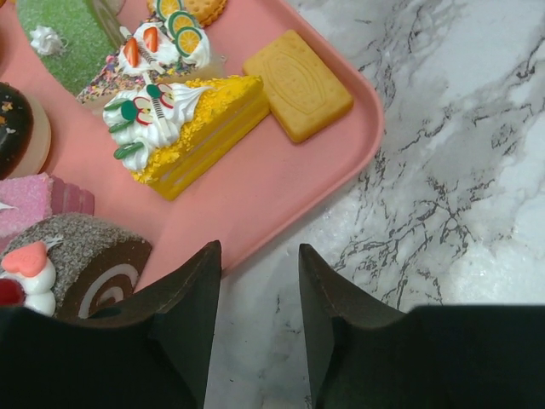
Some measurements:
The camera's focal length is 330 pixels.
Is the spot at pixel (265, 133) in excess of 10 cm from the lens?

yes

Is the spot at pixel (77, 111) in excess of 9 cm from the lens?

yes

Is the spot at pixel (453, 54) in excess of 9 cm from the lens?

yes

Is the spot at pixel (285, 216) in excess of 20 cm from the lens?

no

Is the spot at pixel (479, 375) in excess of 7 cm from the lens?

no

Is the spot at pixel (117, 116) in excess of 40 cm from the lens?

no

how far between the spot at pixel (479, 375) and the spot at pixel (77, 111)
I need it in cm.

23.4 cm

